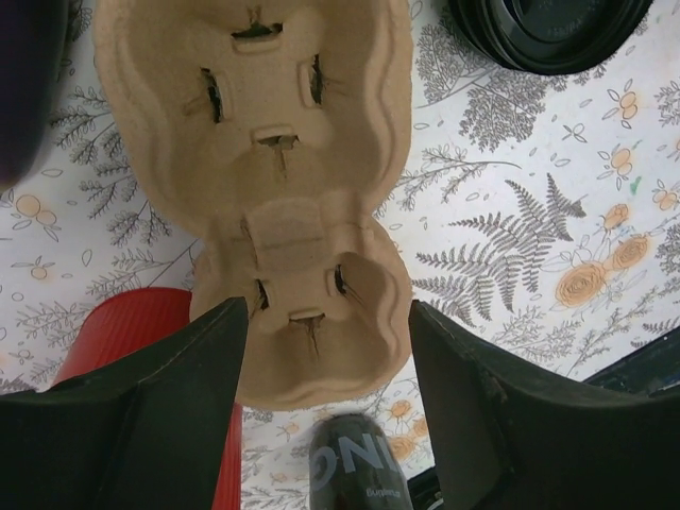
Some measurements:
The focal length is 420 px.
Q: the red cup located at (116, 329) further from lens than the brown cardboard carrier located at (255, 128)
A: Yep.
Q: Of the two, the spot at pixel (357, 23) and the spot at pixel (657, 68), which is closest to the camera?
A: The spot at pixel (357, 23).
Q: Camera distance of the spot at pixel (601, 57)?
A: 18.8 cm.
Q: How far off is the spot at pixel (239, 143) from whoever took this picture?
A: 19.4 cm.
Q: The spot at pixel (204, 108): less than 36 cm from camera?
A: Yep.
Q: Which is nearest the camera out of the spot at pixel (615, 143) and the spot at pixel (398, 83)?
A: The spot at pixel (398, 83).
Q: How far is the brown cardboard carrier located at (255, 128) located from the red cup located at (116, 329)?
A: 13.3 cm.
